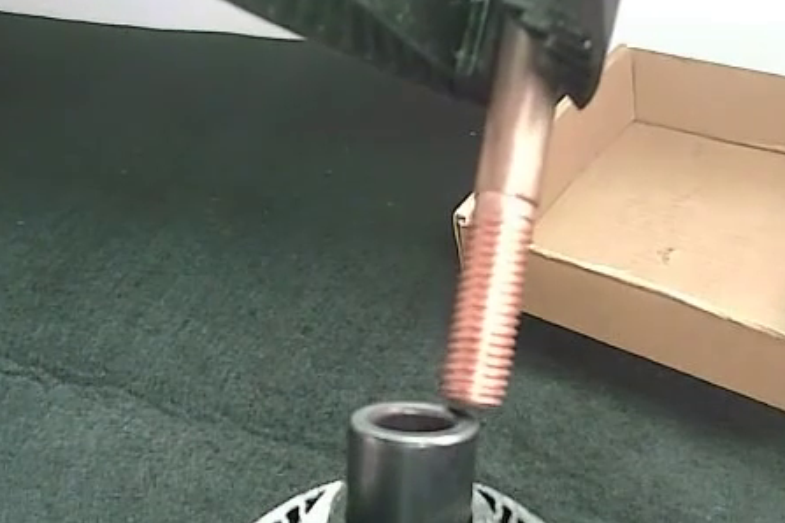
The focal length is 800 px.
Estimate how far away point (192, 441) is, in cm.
33.3
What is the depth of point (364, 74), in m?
0.506
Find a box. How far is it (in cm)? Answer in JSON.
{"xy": [729, 206], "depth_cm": 36.7}
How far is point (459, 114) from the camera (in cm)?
45.9
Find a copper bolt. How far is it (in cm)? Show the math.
Position in the image: (522, 100)
Endpoints: (471, 405), (531, 38)
Size in pixels = √((531 − 471)² + (405 − 38)²) = 372 px
True size ≈ 5.8 cm
Depth = focal length × true size ÷ size in pixels = 800 × 5.8 ÷ 372 = 12.5 cm
